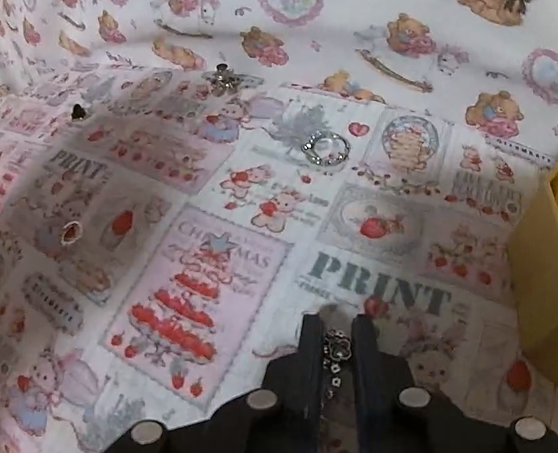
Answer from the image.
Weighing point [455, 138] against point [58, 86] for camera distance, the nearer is point [455, 138].
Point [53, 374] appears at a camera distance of 12.8 centimeters.
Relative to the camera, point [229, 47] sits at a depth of 20.8 centimeters.
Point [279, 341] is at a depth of 12.7 centimeters.
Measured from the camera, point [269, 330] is 13.0 centimeters away.
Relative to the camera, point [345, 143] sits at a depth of 17.8 centimeters.
